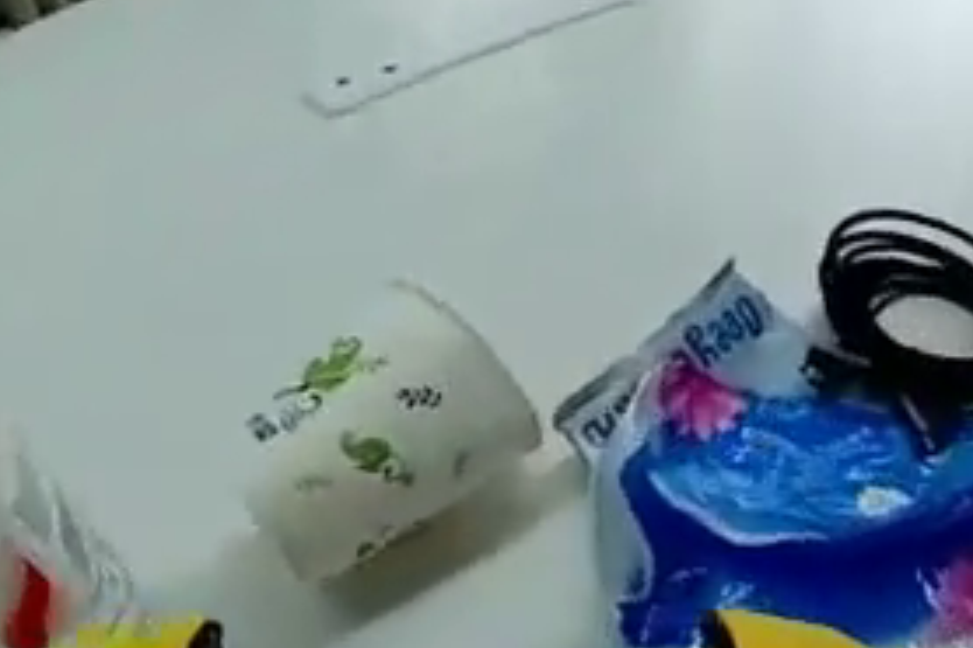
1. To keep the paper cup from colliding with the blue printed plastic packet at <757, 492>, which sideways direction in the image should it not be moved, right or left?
right
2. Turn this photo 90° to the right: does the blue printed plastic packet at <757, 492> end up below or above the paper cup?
below
